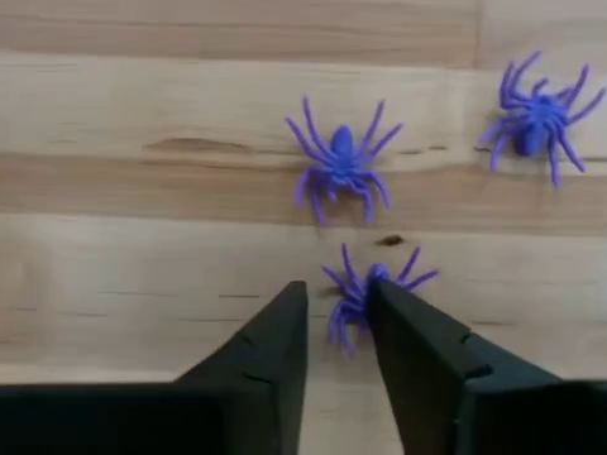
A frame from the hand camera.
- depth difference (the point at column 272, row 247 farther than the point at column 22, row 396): 8 cm.
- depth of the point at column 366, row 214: 11 cm.
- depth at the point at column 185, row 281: 12 cm.
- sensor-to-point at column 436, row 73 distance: 11 cm.
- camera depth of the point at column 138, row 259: 12 cm.
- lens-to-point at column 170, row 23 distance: 11 cm.
